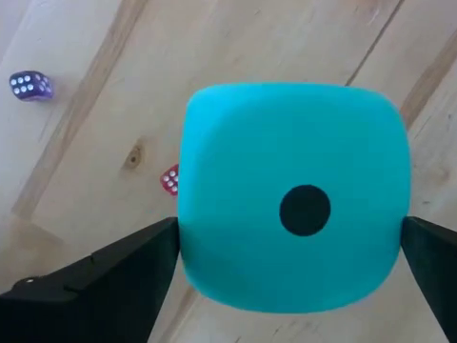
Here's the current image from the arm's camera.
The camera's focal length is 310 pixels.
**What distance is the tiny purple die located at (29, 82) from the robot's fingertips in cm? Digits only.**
15.9

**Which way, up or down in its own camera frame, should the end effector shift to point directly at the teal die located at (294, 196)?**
up

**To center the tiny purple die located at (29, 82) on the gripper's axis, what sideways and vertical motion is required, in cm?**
left by 13.4, then up by 4.6

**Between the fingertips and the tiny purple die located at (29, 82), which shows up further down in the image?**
the fingertips

